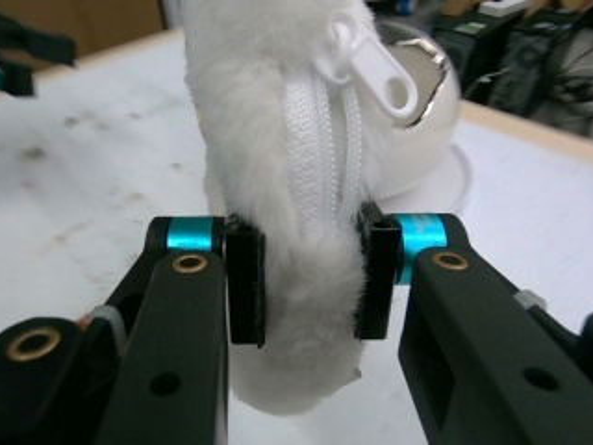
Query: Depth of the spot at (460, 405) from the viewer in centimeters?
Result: 6.0
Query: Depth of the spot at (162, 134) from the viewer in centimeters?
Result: 41.1
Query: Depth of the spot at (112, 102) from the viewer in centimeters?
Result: 46.6
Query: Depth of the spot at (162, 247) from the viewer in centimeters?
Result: 8.6
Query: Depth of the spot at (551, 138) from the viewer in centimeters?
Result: 40.4
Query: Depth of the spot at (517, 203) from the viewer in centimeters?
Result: 32.1
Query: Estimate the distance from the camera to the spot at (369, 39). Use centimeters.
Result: 10.6
